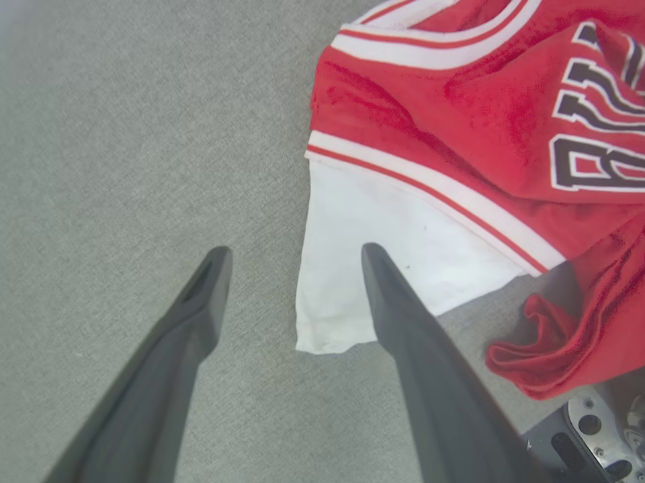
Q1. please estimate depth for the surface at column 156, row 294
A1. Looking through the camera, the surface at column 156, row 294 is about 22.4cm away.

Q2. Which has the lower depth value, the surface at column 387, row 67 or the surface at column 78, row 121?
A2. The nearer to the camera, of the surface at column 387, row 67 and the surface at column 78, row 121, is the surface at column 387, row 67.

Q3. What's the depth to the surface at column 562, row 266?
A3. Seen from the camera, the surface at column 562, row 266 lies at a depth of 21.3cm.

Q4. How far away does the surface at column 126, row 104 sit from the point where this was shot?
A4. Seen from the camera, the surface at column 126, row 104 lies at a depth of 22.7cm.

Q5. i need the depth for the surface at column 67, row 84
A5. The distance from the camera to the surface at column 67, row 84 is 23.6cm.

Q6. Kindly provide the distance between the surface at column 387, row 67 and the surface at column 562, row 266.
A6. The estimated distance from the surface at column 562, row 266 to the surface at column 387, row 67 is 16.9cm.

